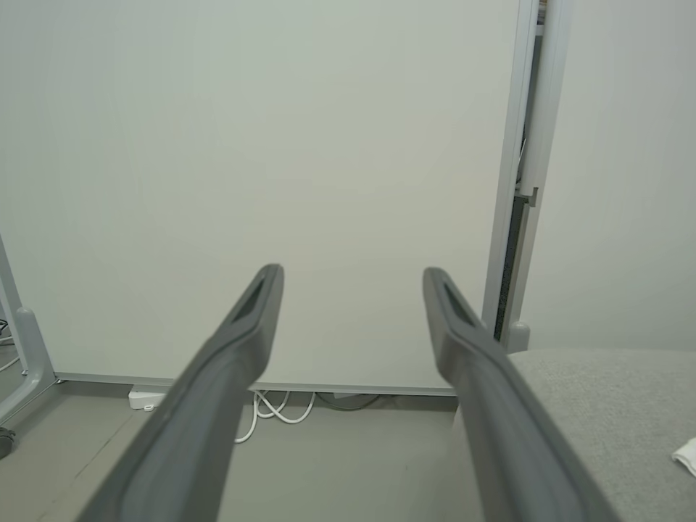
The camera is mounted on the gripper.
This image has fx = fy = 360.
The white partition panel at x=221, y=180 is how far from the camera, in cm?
63.6 centimetres from the camera.
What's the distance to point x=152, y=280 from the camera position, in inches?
Close to 28.1 inches.
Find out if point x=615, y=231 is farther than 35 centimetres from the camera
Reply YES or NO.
YES
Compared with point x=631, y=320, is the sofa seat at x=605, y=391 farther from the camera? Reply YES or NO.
NO
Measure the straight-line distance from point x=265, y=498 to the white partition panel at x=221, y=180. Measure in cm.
It comes to 56.3 centimetres.
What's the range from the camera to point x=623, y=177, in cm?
58.4 centimetres from the camera.
